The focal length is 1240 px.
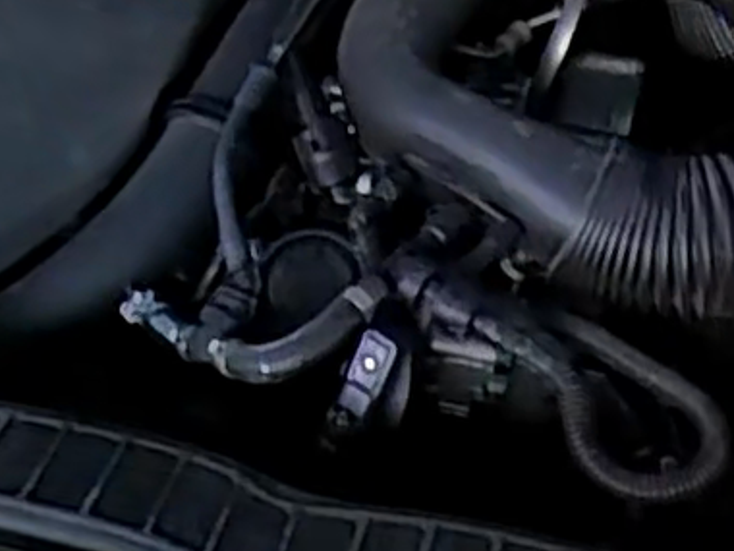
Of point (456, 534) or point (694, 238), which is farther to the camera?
point (694, 238)

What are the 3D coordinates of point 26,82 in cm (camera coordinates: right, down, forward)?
(-16.7, -9.5, 62.0)

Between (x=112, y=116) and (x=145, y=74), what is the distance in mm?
30

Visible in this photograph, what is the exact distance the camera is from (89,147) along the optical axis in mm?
599

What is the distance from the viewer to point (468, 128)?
56.1cm

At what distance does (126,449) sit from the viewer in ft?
1.562

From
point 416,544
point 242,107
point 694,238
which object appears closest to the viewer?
point 416,544

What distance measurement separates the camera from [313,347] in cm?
50.4

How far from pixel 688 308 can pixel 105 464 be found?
25.8cm

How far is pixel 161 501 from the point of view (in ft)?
1.501

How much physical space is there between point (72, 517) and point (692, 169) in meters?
0.291

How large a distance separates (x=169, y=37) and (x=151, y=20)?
0.61 inches

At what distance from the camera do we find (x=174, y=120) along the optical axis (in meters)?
0.611

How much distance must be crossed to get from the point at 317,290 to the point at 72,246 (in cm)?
12.2

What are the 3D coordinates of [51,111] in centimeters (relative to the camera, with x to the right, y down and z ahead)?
(-15.2, -7.9, 61.0)

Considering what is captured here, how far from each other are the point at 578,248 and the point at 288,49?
0.172 metres

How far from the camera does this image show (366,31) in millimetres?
604

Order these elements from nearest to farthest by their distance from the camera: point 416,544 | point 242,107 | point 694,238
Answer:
point 416,544
point 694,238
point 242,107

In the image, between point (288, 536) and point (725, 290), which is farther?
point (725, 290)

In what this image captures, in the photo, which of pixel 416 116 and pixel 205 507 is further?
pixel 416 116

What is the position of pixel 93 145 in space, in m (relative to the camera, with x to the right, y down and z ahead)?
(-0.130, -0.062, 0.600)

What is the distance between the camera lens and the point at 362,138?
59.7cm

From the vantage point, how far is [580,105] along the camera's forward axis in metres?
0.727
